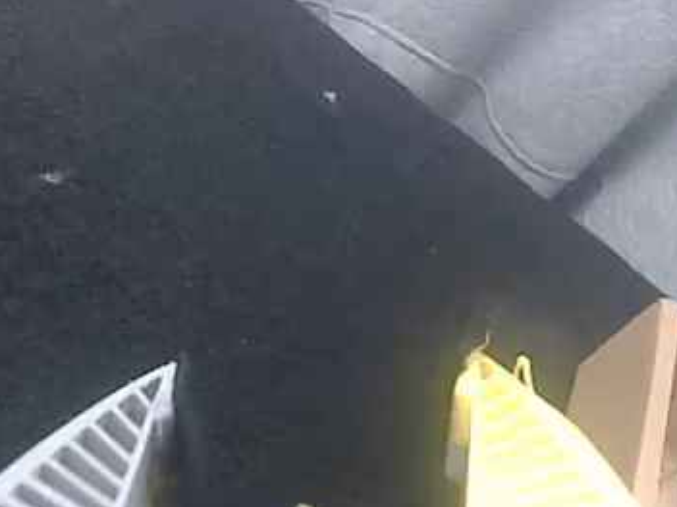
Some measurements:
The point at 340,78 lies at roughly 419 mm from the camera.
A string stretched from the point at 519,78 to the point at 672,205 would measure 134 mm.
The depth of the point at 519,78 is 630 mm.
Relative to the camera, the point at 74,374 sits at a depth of 235 mm.
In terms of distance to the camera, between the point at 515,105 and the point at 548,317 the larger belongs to the point at 515,105.
